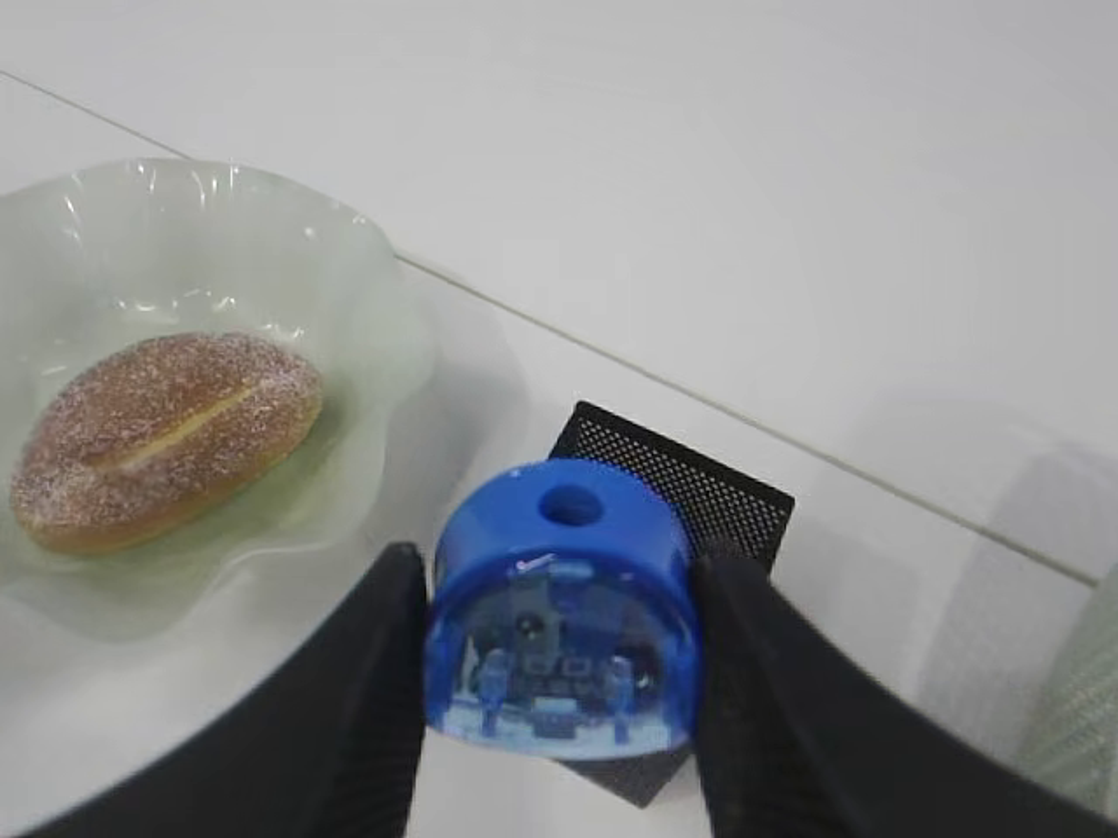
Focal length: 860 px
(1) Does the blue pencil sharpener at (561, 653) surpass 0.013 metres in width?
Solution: yes
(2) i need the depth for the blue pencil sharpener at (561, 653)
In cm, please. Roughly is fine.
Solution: Approximately 11 centimetres.
